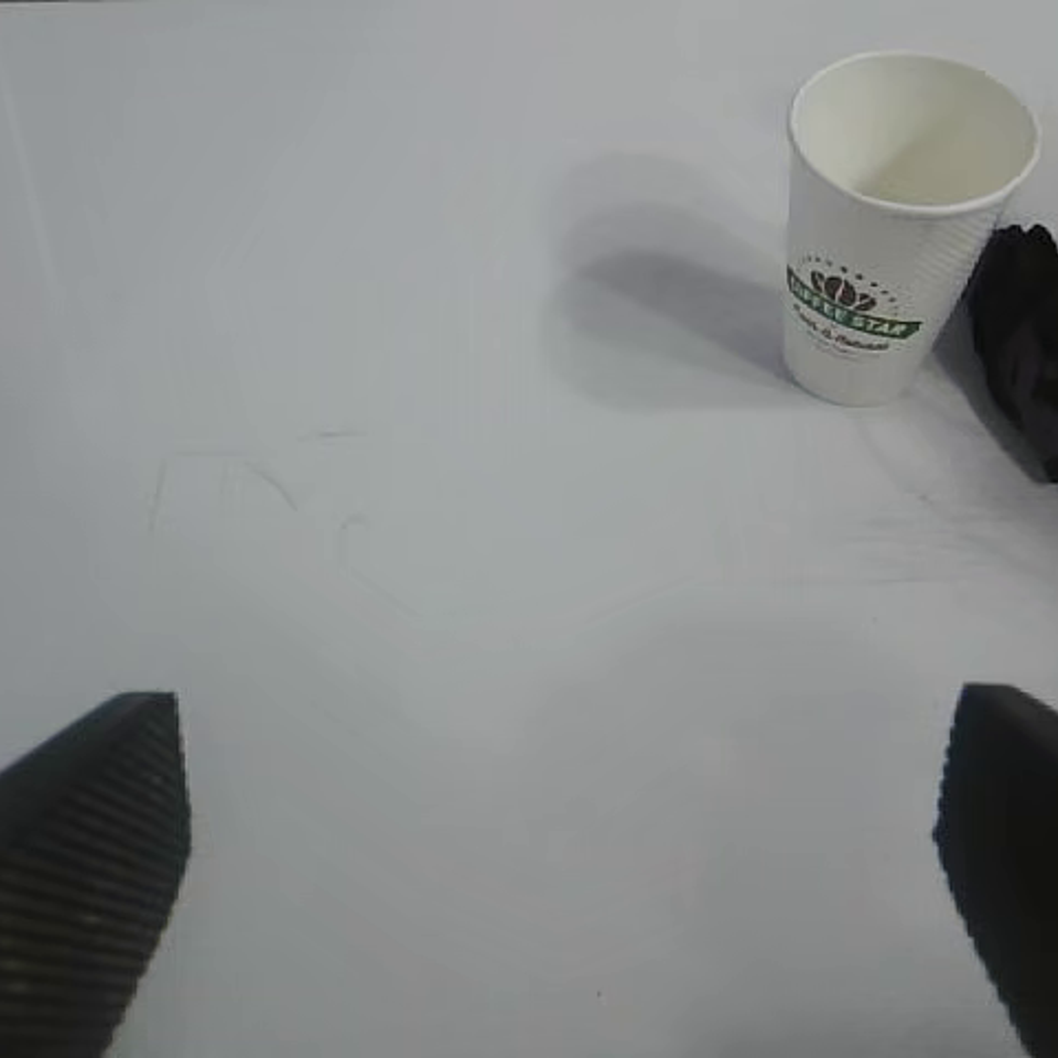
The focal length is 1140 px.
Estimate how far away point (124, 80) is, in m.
0.62
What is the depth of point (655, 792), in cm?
38.8
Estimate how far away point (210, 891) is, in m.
0.37
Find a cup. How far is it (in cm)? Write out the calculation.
Pixel: (911, 144)
Edge pixels: (786, 360), (953, 61)
Apparent span = sqrt((953 - 786)^2 + (360 - 61)^2) = 342 px
Physical span ≈ 12.8 cm
Distance from the camera = focal length * physical span / apparent span = 1140 * 12.8 / 342 = 42.7 cm
